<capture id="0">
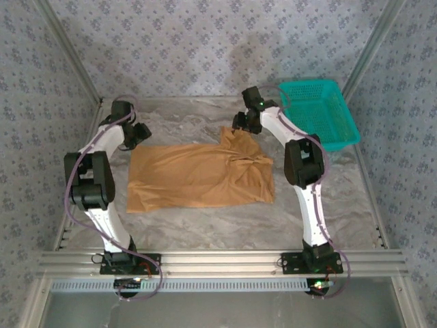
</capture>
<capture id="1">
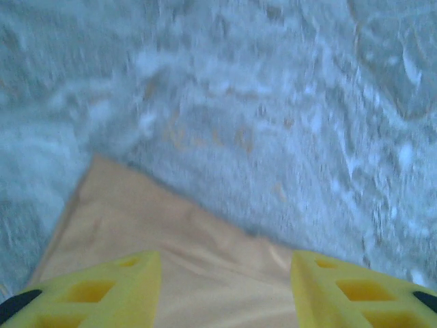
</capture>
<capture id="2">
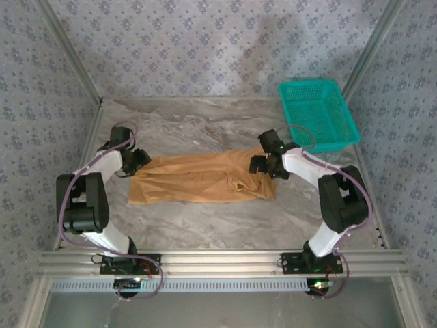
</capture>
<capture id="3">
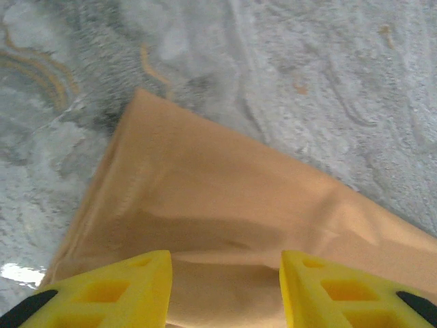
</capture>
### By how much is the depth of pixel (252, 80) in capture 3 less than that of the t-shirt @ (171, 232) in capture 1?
3.1cm

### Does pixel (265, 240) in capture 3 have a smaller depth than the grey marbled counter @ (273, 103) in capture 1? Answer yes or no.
yes

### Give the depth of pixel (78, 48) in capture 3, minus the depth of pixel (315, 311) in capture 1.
3.5cm

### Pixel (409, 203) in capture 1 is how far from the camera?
about 21.8cm

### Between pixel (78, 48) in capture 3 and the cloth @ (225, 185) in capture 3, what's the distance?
about 8.6cm

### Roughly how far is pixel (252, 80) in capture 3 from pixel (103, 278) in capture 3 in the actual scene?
about 10.3cm

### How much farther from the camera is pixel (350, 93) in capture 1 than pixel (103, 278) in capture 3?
12.5cm

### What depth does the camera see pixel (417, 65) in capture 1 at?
about 21.5cm

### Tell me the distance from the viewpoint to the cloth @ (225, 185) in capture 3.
about 13.2cm

